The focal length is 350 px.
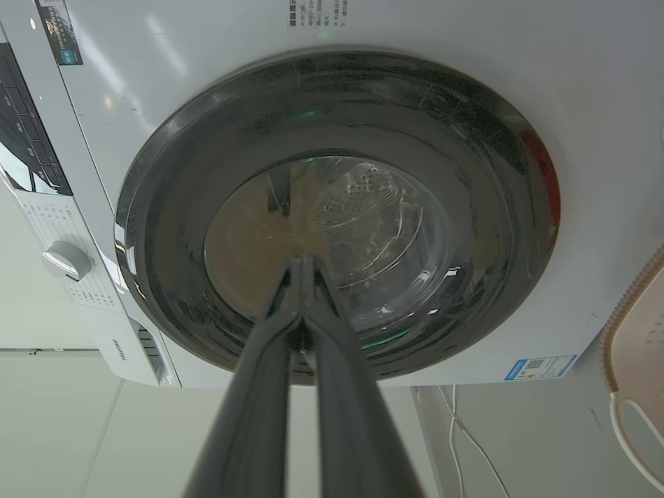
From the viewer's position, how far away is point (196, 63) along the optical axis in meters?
0.29

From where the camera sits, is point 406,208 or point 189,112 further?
point 406,208

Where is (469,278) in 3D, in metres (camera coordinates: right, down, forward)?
(0.172, 0.036, 0.454)

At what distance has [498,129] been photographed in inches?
12.18

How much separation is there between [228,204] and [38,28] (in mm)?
226

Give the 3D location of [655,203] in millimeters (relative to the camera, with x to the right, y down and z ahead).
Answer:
(395, -55, 446)

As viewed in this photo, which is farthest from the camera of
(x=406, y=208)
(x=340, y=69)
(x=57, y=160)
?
(x=406, y=208)

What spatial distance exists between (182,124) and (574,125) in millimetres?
378

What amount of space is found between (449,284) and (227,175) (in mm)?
316

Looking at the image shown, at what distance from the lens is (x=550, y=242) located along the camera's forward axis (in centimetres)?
40.1

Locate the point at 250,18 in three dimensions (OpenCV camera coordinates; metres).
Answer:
(-0.067, -0.188, 0.270)

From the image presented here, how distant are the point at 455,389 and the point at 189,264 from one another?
44.86 inches

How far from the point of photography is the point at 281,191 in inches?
16.07

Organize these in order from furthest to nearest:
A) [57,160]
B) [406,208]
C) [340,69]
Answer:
[406,208] > [57,160] > [340,69]

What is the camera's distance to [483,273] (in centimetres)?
44.3

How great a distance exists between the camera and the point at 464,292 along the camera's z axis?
470mm

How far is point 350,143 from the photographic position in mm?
319

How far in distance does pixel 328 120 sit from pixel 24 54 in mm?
282

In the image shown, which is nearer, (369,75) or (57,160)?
(369,75)

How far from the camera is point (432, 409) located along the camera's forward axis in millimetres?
1393

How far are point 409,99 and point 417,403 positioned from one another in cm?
136.7

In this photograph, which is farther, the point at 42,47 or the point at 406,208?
the point at 406,208

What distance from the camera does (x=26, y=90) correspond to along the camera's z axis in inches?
11.57
